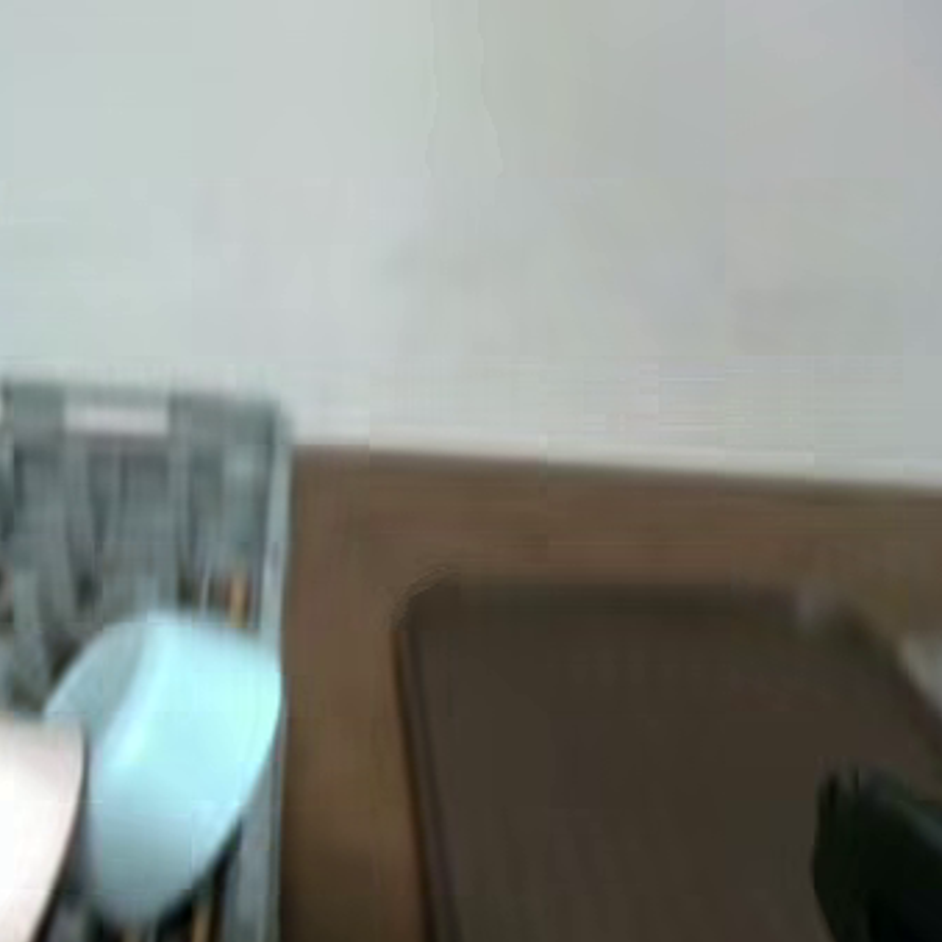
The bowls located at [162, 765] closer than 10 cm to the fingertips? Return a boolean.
False
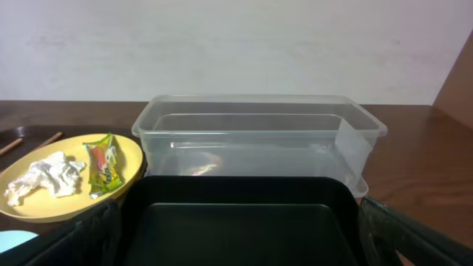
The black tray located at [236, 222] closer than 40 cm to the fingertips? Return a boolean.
True
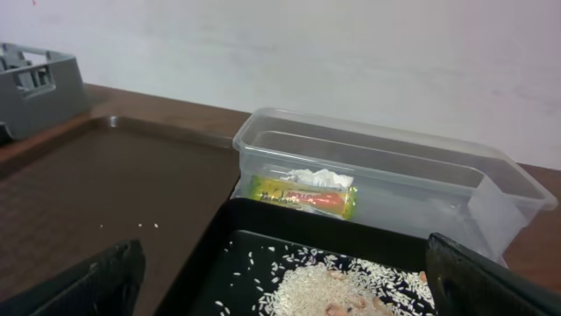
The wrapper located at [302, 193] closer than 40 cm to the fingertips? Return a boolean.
True
